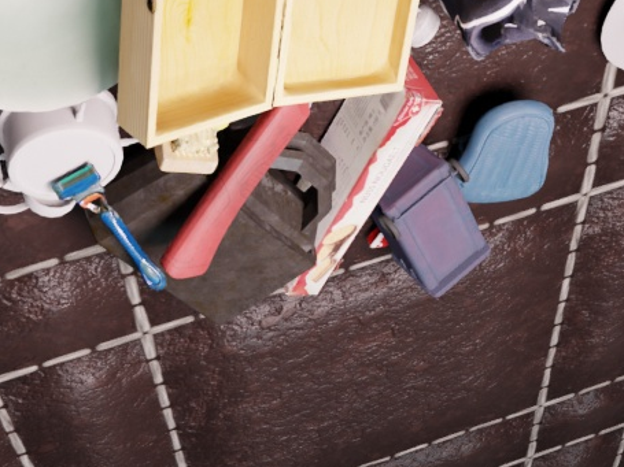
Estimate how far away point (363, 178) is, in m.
1.193
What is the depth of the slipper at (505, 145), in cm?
129.0
